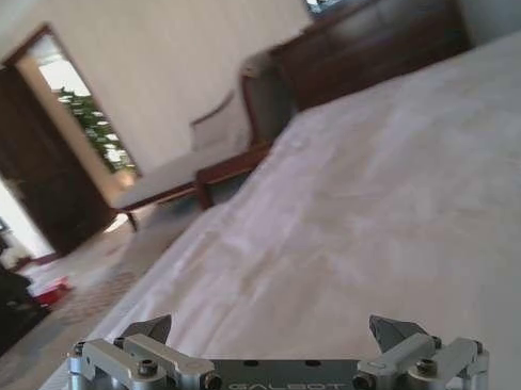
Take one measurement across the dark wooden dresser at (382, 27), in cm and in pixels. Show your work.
Actual size ≈ 111.2 cm
Opposite edges: (279, 66), (456, 0)
Size in pixels = √((456 - 279)² + (66 - 0)²) = 189 px
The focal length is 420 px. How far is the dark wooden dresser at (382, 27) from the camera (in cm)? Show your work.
Depth = focal length · actual size / size in pixels = 420 · 111.2 / 189 = 247.1 cm
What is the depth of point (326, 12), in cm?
297.6
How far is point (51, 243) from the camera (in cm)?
450.6
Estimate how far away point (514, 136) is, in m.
0.568
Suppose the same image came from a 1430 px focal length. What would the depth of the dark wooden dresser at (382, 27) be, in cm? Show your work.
Depth = focal length · actual size / size in pixels = 1430 · 111.2 / 189 = 841.4 cm
